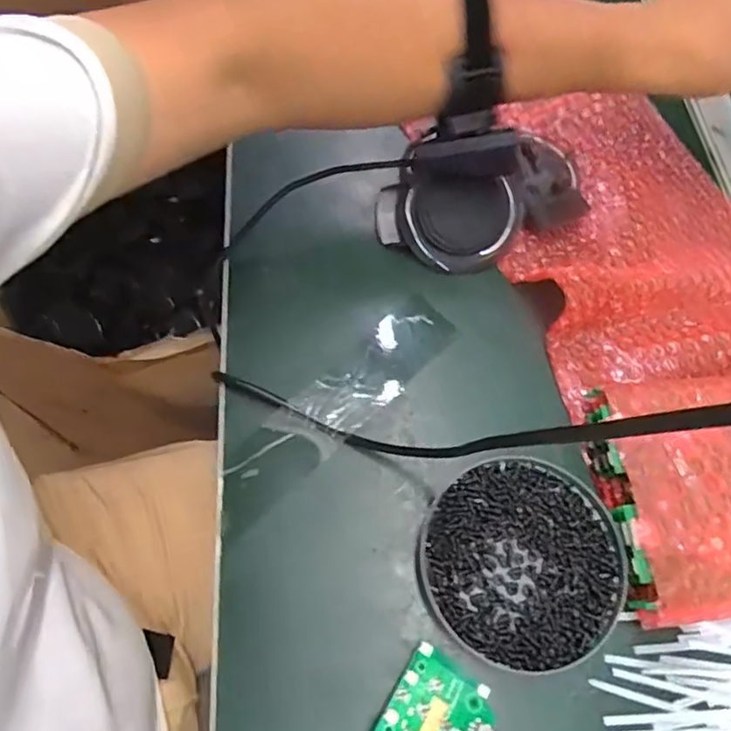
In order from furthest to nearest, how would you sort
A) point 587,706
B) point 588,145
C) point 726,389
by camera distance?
point 588,145
point 726,389
point 587,706

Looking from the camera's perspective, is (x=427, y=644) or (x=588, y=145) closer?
(x=427, y=644)

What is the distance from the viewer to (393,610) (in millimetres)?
342

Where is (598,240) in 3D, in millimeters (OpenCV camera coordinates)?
(174, -93, 436)

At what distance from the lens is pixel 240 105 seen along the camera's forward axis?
1.097ft

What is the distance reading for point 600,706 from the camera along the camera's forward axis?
0.324 metres

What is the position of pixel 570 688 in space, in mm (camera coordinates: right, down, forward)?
(112, 175, 327)

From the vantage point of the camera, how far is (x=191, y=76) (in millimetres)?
301

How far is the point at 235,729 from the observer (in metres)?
0.320

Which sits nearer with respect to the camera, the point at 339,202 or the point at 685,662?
the point at 685,662

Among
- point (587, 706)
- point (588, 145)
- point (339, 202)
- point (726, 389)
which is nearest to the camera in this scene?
point (587, 706)

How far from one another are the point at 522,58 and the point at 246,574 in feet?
1.091

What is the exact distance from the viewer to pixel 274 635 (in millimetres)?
339

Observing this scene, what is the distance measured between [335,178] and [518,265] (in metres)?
0.147

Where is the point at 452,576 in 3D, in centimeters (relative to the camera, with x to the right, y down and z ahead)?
(4.9, 11.7, 33.5)

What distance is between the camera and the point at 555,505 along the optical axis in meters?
0.352

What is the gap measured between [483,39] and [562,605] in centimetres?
31.6

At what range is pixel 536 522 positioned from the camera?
34.9 centimetres

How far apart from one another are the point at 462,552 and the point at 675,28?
318 mm

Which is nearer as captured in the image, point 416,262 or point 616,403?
point 616,403

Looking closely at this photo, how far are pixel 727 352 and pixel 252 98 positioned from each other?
1.130ft

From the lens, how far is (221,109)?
32.9cm

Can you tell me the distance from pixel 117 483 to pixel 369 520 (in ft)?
1.043
